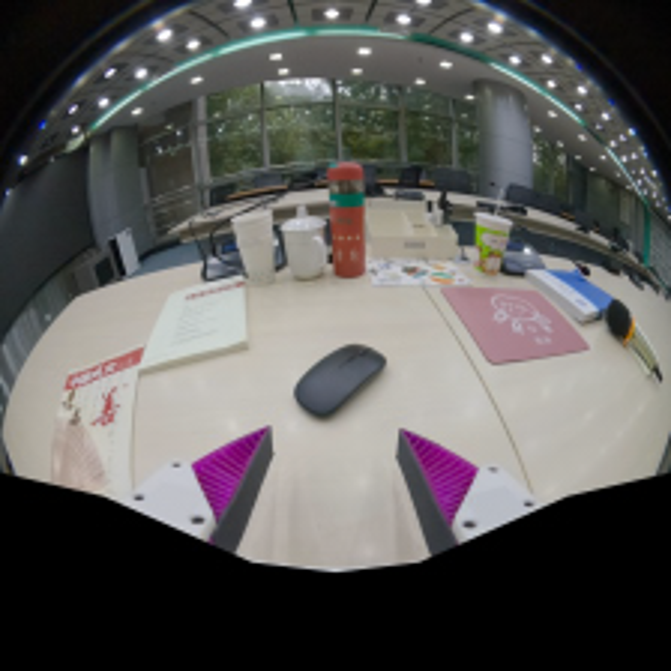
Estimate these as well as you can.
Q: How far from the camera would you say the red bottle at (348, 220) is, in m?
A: About 0.442 meters.
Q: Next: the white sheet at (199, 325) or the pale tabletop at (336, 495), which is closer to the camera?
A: The pale tabletop.
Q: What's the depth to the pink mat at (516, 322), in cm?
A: About 36.3 centimeters.
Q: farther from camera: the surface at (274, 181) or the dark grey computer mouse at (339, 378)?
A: The surface at (274, 181).
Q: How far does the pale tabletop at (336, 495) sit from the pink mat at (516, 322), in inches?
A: About 15.1 inches.
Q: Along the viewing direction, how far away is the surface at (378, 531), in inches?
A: About 6.1 inches.
